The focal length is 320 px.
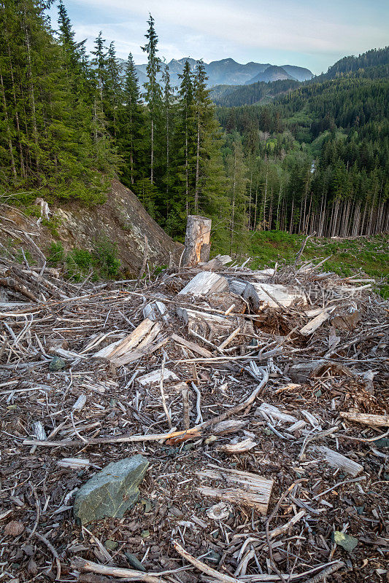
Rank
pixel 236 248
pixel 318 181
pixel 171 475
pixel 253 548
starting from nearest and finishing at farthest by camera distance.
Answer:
pixel 253 548 < pixel 171 475 < pixel 236 248 < pixel 318 181

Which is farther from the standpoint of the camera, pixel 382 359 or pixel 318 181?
pixel 318 181

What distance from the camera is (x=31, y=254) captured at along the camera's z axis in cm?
845

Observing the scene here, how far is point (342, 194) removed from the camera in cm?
5297

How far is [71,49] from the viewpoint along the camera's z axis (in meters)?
22.7

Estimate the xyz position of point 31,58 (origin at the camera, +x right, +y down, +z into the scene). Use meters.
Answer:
(-6.48, -9.24, 12.55)

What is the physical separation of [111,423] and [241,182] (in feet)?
88.9

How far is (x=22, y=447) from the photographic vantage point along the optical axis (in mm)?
2631

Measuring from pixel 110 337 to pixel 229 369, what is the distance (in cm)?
167

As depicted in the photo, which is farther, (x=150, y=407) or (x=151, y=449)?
(x=150, y=407)

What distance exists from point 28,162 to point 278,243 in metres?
31.9

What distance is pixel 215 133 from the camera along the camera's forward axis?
66.2 ft

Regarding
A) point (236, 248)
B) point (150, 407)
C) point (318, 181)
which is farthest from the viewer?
point (318, 181)

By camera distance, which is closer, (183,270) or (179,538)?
(179,538)

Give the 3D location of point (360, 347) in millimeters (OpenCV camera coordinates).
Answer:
(2237, 764, 4277)

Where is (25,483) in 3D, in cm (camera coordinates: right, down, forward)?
(-122, 139, 229)

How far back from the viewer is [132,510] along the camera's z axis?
2.08 metres

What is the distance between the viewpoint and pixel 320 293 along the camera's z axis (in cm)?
571

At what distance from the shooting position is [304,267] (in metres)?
6.77

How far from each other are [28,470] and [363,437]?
279cm

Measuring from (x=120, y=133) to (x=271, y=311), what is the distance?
1048 inches

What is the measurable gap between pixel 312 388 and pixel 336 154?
77.3 meters

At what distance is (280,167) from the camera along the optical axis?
257 feet
